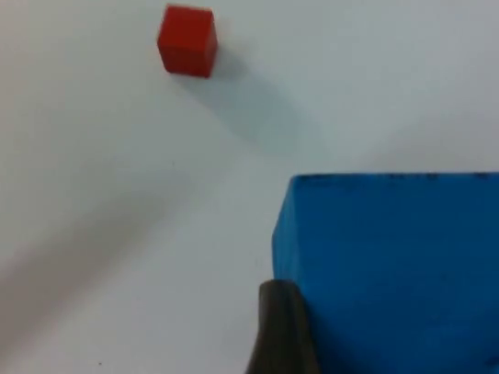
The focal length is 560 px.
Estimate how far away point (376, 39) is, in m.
0.342
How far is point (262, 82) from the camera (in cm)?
33.8
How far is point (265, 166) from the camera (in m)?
0.317
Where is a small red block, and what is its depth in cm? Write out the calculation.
Location: (187, 40)
Endpoints: (183, 74), (192, 7)
Apparent size = sqrt((192 - 183)**2 + (74 - 7)**2) = 68 px
Actual size ~ 4.0 cm
Distance from the camera = focal length * actual size / apparent size = 560 * 4.0 / 68 = 32.9 cm
